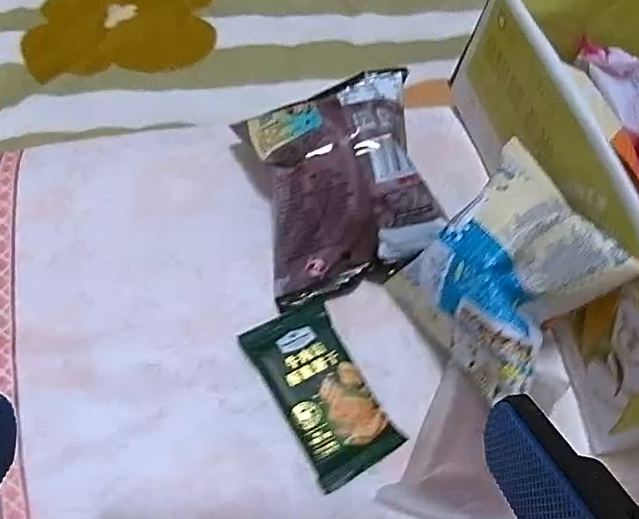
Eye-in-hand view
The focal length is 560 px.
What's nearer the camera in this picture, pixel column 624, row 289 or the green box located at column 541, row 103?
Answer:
pixel column 624, row 289
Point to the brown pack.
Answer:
column 335, row 190
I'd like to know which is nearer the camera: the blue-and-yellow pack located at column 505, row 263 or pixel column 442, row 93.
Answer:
blue-and-yellow pack located at column 505, row 263
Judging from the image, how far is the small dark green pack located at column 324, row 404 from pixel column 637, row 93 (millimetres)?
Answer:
312
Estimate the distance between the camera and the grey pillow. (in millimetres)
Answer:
Grey pillow not visible
